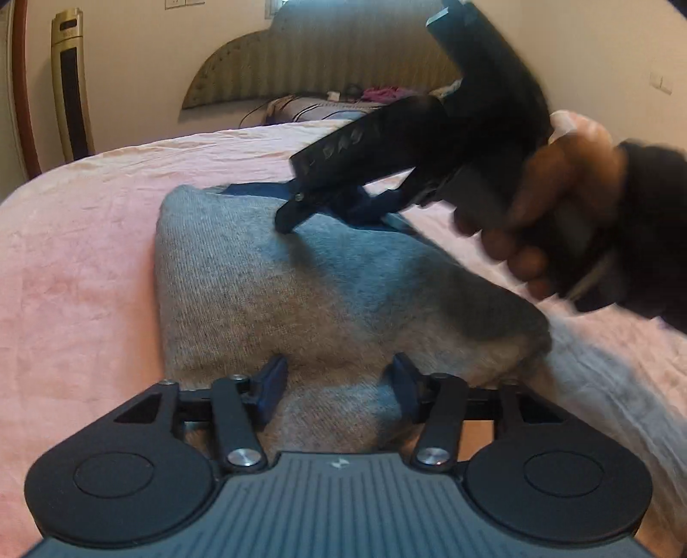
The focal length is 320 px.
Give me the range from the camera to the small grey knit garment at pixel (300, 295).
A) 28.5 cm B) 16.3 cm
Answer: B
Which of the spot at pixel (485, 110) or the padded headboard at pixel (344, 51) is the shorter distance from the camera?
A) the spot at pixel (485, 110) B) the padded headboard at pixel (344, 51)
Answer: A
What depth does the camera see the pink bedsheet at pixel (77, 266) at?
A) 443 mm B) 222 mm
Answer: B
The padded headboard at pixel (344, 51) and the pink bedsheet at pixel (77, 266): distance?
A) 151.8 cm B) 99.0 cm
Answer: A
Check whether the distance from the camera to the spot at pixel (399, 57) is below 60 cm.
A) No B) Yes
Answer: A
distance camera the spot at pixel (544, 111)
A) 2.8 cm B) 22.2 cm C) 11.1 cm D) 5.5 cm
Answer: C
